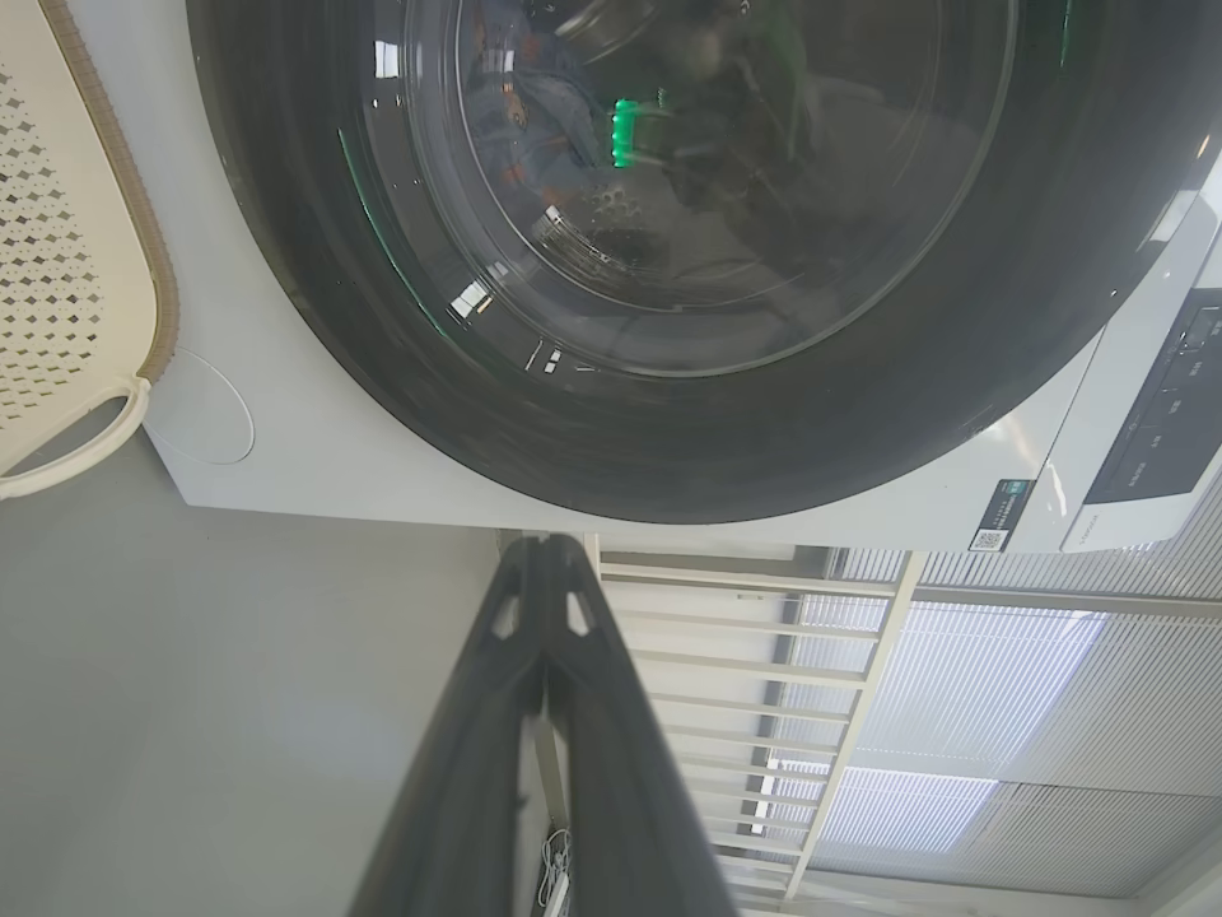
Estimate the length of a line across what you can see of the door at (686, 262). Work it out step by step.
Real size ≈ 44.2 cm
Endpoints: (266, 262), (1151, 262)
Size in the image = 1151 − 266 = 885 px
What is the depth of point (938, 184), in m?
0.317
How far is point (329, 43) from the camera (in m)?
0.296
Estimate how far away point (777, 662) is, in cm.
154.1
